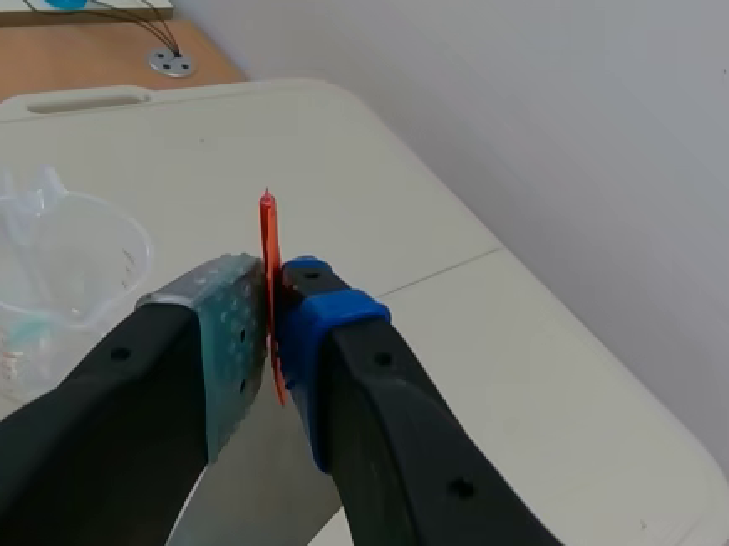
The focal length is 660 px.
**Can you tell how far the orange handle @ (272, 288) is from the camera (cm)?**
12.8

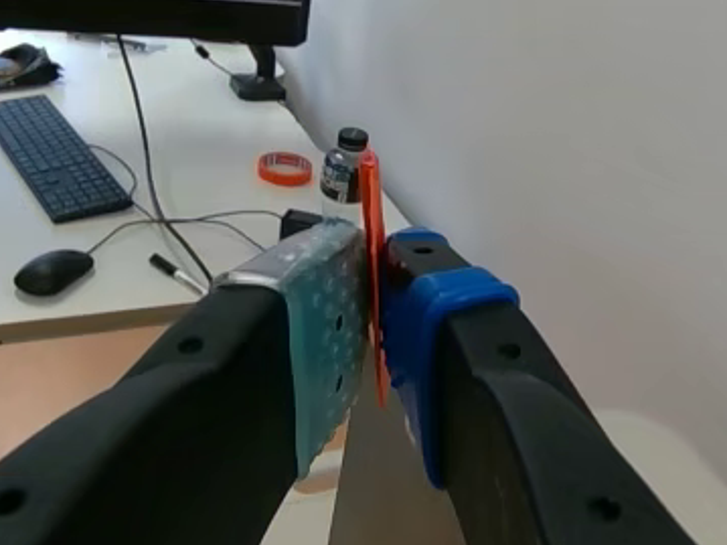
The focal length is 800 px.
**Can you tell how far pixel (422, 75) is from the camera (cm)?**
124.7

